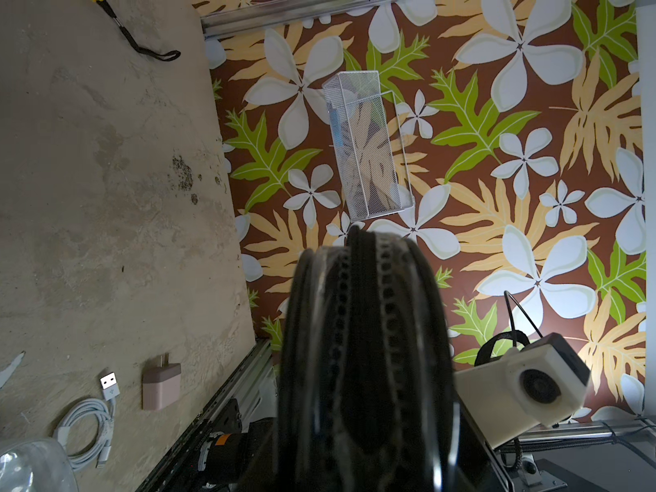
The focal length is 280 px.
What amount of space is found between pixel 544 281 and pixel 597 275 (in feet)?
0.40

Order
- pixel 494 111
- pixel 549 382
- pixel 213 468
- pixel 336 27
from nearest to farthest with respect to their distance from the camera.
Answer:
pixel 549 382 < pixel 213 468 < pixel 494 111 < pixel 336 27

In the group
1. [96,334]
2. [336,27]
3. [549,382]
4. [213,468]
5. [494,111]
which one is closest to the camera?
[549,382]

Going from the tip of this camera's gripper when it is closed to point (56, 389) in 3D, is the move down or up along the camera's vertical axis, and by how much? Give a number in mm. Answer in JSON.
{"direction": "down", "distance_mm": 78}

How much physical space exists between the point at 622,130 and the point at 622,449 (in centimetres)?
69.6

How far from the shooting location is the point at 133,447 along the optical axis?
35.5cm

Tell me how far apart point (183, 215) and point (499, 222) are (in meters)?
0.66

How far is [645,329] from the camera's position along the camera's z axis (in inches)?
23.60

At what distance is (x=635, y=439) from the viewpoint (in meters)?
0.59

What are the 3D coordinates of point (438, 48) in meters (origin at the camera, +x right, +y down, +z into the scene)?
(0.254, -0.422, 0.606)

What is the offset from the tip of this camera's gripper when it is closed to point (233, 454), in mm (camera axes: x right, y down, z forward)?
(-151, 252, 346)

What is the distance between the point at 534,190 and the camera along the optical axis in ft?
1.97

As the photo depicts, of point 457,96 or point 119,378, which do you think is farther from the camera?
point 457,96

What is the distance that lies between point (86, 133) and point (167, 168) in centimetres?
12.4

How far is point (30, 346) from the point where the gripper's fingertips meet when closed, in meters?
0.33

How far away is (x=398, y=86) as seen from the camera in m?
0.63

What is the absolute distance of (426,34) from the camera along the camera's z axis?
0.61 m

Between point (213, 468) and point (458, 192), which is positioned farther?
point (458, 192)

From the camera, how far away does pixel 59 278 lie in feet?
0.98

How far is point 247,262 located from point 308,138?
337mm

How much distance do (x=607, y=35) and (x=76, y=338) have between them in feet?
3.42

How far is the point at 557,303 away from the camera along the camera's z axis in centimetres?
61.9

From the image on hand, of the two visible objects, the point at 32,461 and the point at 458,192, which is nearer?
the point at 32,461

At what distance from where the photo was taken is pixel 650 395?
62.3cm

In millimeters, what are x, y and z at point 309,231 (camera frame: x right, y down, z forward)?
(-43, -34, 708)

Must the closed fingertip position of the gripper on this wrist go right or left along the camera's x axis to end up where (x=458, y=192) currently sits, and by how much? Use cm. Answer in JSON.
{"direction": "right", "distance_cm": 30.3}

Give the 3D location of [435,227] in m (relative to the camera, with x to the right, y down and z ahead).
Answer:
(0.260, -0.041, 0.646)
